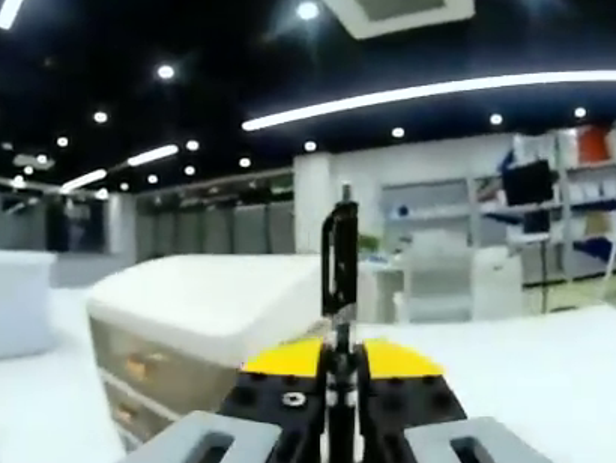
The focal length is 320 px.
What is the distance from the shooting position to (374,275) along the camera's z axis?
8.289 feet

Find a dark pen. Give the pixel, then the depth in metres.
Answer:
(341, 317), 0.120 metres

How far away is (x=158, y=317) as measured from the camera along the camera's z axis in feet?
0.69

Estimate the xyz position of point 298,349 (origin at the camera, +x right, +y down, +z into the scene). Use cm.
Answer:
(-0.4, 4.1, 10.5)

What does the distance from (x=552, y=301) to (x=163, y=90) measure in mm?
5267

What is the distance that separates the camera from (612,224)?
3.07 m

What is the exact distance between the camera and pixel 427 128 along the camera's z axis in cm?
454.9

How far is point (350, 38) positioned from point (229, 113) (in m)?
2.07

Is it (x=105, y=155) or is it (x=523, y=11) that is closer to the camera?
(x=523, y=11)

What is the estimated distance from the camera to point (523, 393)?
374mm

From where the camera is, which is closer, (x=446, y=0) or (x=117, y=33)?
(x=446, y=0)

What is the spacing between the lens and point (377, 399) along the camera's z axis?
0.07 metres

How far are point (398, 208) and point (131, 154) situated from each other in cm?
480.9

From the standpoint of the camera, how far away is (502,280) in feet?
6.77

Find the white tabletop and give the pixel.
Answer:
[597,400]

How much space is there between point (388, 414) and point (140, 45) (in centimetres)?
324.0

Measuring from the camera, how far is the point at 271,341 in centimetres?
20.2

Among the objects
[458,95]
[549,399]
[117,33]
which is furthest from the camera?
[458,95]

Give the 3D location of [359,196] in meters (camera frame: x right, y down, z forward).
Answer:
(0.885, -0.602, 5.378)
